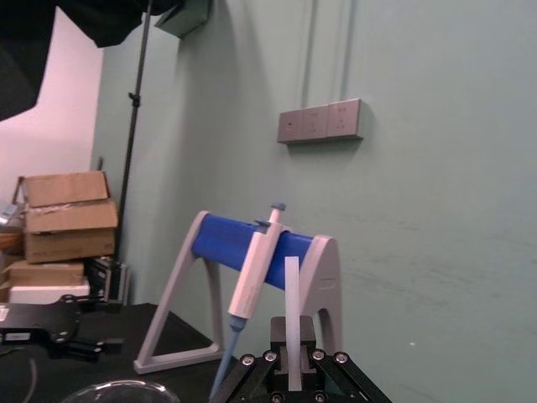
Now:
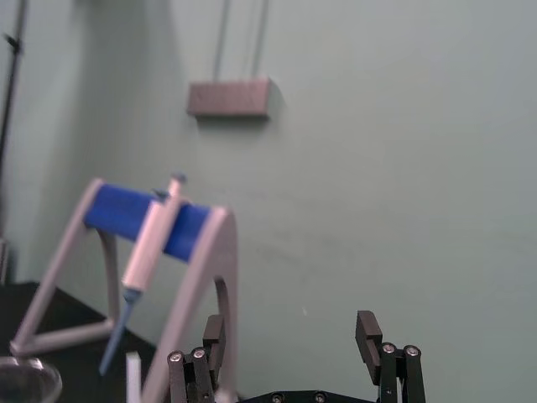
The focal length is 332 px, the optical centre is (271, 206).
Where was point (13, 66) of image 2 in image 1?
[134, 118]
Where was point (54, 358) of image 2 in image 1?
[170, 379]
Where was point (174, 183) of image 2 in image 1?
[274, 213]
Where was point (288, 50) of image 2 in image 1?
[377, 68]
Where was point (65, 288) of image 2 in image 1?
[178, 312]
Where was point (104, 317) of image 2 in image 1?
[211, 343]
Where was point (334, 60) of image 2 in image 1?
[429, 70]
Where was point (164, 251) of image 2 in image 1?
[266, 280]
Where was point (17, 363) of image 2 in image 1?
[144, 385]
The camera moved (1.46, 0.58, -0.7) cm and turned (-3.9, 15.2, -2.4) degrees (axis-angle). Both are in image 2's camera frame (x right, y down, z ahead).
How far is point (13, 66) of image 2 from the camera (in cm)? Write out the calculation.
In image 1: (134, 118)
Lens distortion: small
With the camera's turn undone = (134, 118) rotated by (3.9, -15.2, 2.4) degrees = (15, 67)
Disparity in x = 15 − 13 = 2 px, too small to triangulate
Depth by eye ≈ 97.2 cm
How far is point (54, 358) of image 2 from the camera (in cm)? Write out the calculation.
In image 1: (170, 379)
Lens distortion: small
With the camera's turn undone = (170, 379) rotated by (3.9, -15.2, 2.4) degrees = (60, 365)
Disparity in y = 365 − 358 = 7 px, too small to triangulate
Depth by eye ≈ 48.8 cm
